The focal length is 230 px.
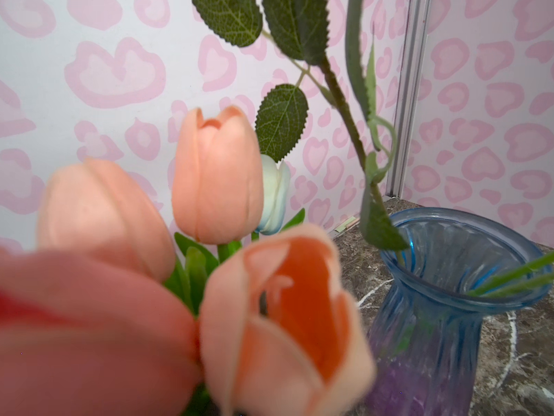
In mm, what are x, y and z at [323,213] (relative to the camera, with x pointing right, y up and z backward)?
(108, -13, -566)

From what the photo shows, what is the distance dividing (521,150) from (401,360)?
52.6cm

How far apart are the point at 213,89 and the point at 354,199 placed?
0.444 m

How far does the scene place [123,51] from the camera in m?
0.252

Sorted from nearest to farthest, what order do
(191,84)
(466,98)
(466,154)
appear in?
(191,84) < (466,98) < (466,154)

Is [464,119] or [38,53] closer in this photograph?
[38,53]

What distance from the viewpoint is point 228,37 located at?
106mm

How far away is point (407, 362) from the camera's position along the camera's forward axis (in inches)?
8.45

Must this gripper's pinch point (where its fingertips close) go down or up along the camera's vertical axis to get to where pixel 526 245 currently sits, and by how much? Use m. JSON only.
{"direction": "up", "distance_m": 0.026}

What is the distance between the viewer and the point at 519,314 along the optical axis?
36.8 cm

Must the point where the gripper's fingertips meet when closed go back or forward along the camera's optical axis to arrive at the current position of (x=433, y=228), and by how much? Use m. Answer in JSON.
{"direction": "forward", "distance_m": 0.120}

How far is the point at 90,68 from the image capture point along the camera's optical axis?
239 mm

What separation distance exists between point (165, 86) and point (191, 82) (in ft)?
0.115

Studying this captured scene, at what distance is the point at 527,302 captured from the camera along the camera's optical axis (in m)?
0.147

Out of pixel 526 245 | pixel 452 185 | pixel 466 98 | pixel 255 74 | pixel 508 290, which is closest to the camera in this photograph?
pixel 508 290

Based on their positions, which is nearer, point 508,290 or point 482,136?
point 508,290

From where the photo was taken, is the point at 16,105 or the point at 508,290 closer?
the point at 508,290

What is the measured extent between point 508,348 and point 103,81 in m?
0.595

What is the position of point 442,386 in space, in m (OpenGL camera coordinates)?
(0.143, -0.145, -0.212)

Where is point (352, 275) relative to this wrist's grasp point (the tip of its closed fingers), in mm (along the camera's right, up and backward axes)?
(148, -71, -361)

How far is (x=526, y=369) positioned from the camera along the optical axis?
30.9 centimetres

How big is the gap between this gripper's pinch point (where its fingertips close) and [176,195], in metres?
0.064

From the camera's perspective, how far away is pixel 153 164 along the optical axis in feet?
0.998

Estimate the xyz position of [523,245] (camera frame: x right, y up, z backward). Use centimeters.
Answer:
(17.2, -2.5, -17.5)

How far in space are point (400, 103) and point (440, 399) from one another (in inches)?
22.75

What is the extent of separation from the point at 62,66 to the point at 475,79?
69.7 centimetres

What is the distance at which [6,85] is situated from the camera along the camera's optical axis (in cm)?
20.5
